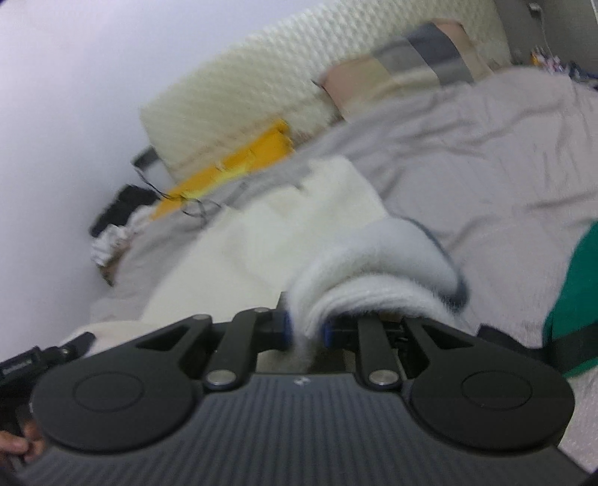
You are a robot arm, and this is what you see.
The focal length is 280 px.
How far does the camera sit from the spot at (321,125)?

1.081m

How far does the camera sit from the spot at (417,344)?

0.070m

How far does the camera sit from the spot at (348,116)?

0.882m

How far does the camera sit from the spot at (400,113)?

0.703m

